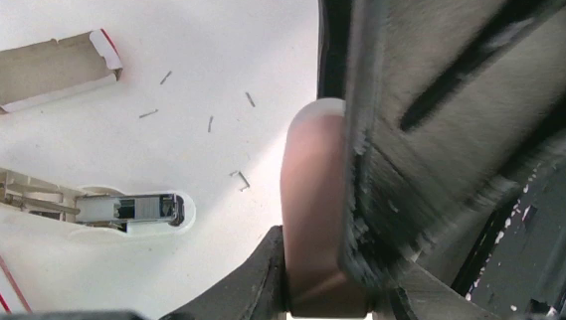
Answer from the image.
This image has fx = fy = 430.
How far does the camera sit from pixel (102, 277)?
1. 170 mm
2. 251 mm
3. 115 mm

2

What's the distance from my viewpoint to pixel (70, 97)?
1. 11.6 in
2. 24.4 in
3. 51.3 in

1

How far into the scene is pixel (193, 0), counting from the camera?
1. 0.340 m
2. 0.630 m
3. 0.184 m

1

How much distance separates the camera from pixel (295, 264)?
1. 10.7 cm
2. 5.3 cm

1

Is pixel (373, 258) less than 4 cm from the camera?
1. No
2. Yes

1

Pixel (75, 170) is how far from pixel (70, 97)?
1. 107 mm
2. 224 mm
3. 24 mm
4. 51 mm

4

